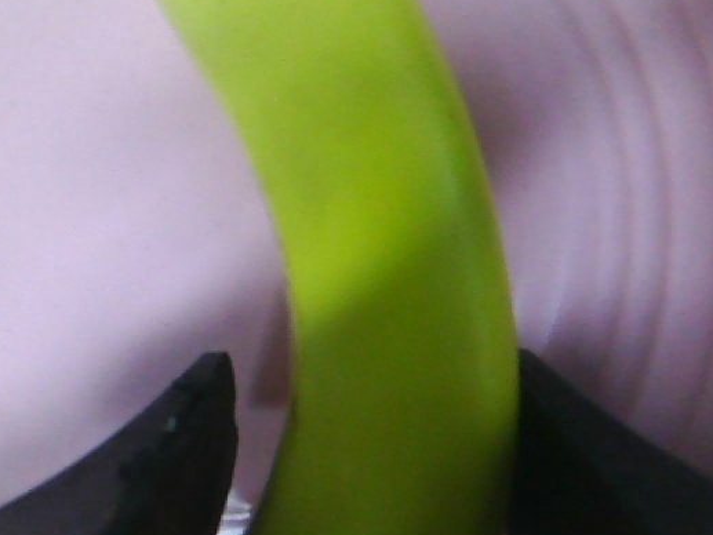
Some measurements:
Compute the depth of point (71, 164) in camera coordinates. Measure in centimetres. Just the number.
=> 13.8
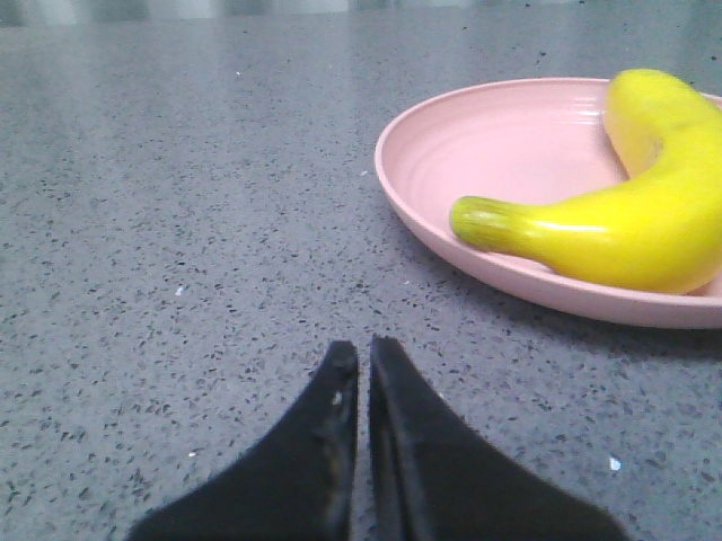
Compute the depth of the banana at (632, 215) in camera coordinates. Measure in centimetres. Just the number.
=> 17.7
